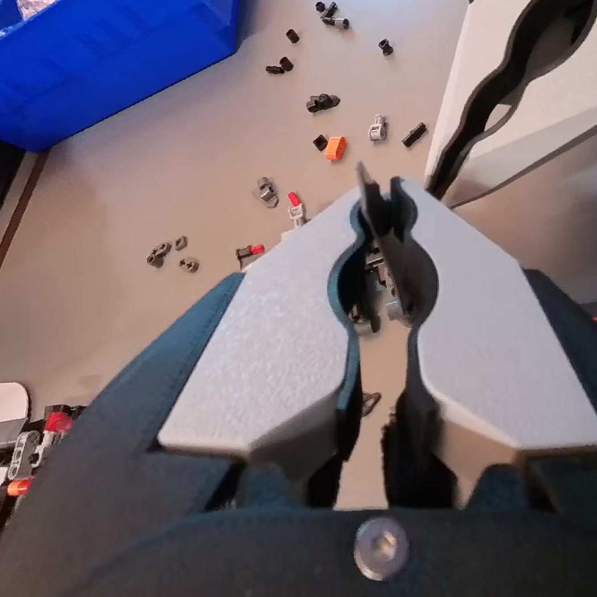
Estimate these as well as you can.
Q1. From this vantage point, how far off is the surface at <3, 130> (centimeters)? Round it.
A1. 48 cm

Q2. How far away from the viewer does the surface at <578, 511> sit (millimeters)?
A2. 54 mm

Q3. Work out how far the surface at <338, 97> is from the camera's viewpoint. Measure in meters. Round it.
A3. 0.29 m

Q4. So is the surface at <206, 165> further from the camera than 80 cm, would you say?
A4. nope

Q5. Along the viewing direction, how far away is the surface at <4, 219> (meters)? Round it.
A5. 0.50 m

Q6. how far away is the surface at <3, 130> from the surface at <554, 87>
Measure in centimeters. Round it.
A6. 51 cm

